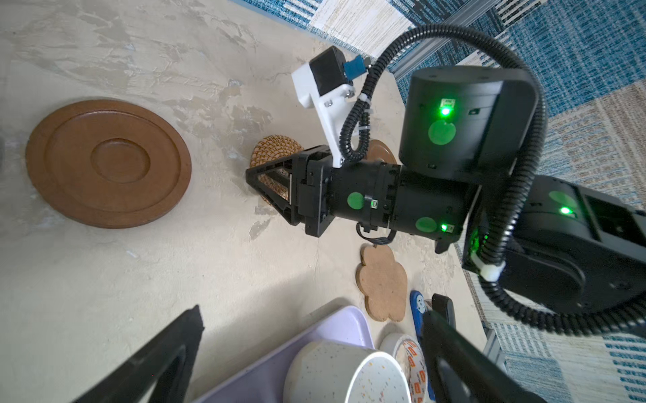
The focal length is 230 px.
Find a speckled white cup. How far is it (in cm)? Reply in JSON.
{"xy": [337, 372], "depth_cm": 18.5}
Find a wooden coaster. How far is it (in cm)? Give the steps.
Pixel: (108, 158)
Endpoints: (89, 224), (126, 102)
Size in the image = √((126 − 89)² + (224 − 102)²) = 127 px
Real size ≈ 10.8 cm
Depth = focal length × real size / size in the image = 230 × 10.8 / 127 = 19.6 cm
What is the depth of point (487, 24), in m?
0.54
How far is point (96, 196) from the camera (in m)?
0.18
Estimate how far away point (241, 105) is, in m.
0.30
